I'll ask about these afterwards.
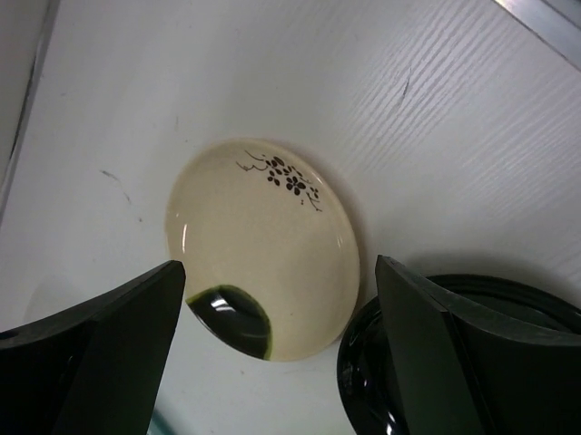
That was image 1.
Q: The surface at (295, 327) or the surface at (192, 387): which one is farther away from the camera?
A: surface at (192, 387)
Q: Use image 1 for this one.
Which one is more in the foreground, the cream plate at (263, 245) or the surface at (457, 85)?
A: surface at (457, 85)
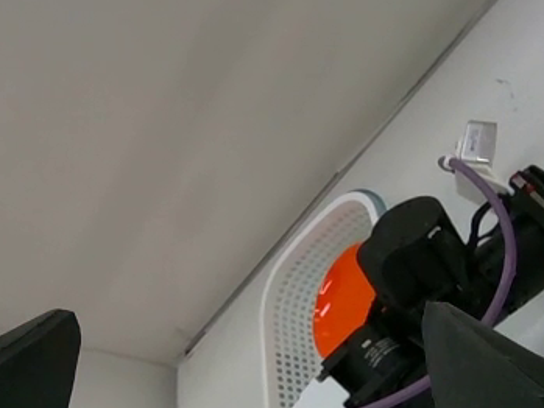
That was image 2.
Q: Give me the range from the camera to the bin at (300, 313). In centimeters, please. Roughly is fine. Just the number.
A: 81
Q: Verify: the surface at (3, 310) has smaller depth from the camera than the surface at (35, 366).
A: No.
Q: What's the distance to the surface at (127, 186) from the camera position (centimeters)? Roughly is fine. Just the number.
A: 96
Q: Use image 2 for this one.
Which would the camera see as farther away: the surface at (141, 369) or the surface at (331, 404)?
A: surface at (141, 369)
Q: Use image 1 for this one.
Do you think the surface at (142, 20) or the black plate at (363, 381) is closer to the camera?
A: black plate at (363, 381)
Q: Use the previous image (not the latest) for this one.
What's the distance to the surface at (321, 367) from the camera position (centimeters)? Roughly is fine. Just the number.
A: 25
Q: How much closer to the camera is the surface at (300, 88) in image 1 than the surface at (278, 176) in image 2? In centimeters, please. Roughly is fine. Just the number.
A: 76
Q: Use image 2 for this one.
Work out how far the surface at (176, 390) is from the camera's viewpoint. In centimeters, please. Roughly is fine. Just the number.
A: 125
